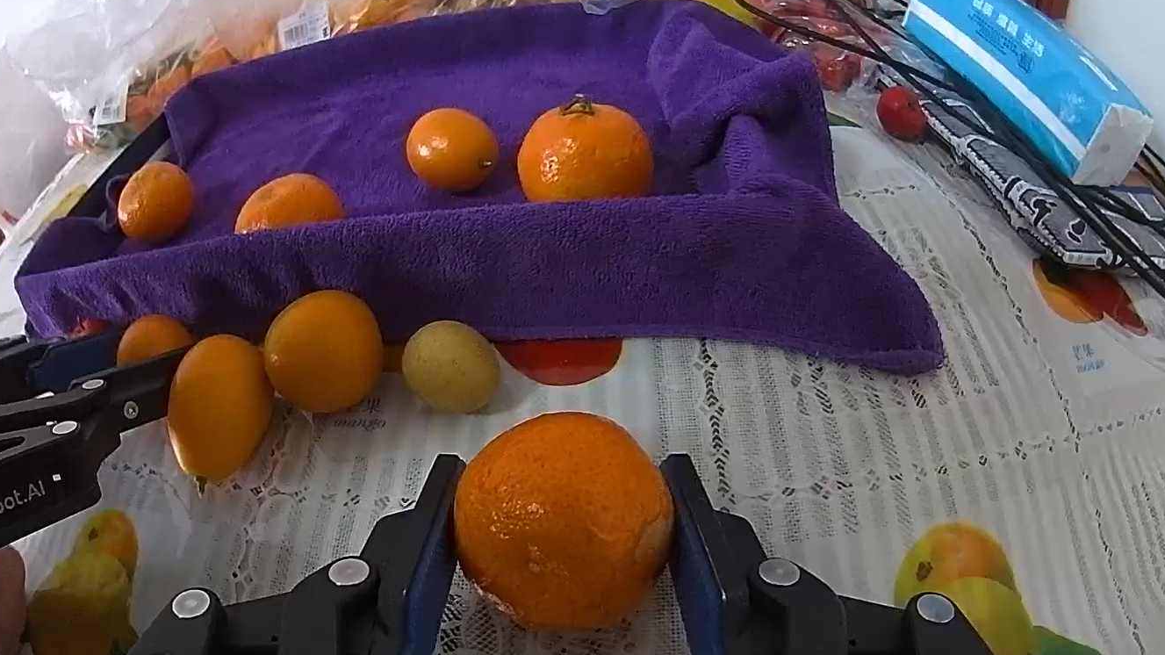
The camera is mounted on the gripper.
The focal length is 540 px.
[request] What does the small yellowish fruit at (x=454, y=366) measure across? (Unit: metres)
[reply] Roughly 0.027 metres
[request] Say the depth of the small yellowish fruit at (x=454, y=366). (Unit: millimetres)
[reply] Roughly 134 millimetres
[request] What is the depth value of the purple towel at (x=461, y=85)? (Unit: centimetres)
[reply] Roughly 27.2 centimetres
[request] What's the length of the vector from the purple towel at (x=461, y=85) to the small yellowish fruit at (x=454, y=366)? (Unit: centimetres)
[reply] Roughly 20.2 centimetres
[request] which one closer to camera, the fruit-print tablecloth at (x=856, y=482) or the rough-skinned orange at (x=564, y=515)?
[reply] The rough-skinned orange
